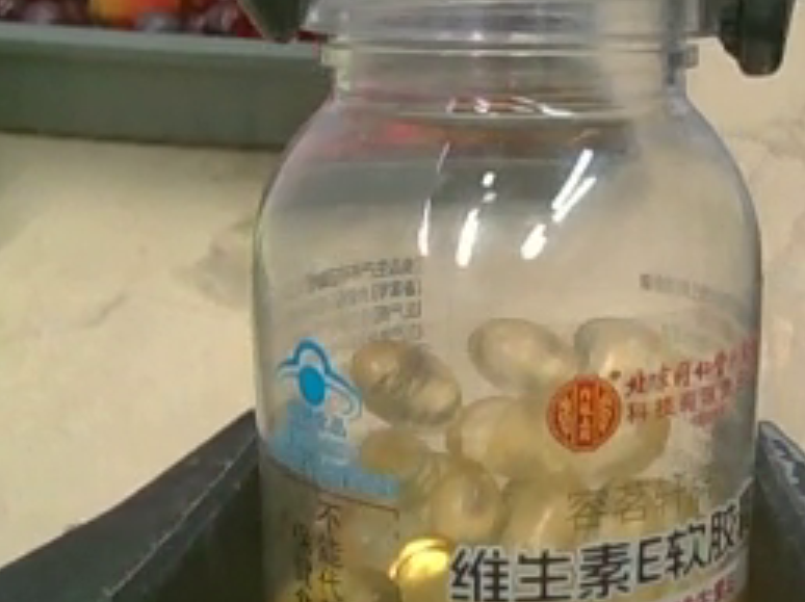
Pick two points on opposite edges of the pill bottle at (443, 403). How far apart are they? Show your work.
Real size ≈ 4.6 cm
Edges: (261, 401), (754, 408)
Apparent size = √((754 − 261)² + (408 − 401)²) = 493 px
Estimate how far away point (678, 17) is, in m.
0.107
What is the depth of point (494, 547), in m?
0.103
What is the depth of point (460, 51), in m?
0.101
